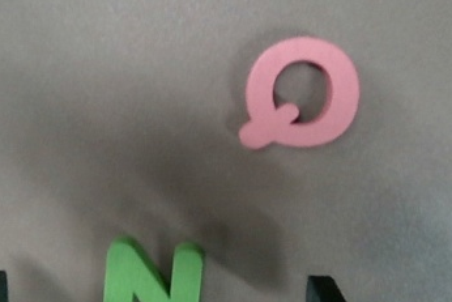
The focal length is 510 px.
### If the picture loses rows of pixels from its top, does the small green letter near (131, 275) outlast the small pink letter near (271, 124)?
Yes

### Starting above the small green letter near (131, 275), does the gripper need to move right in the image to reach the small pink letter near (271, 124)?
Yes

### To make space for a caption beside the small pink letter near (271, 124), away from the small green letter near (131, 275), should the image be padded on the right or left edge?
Right

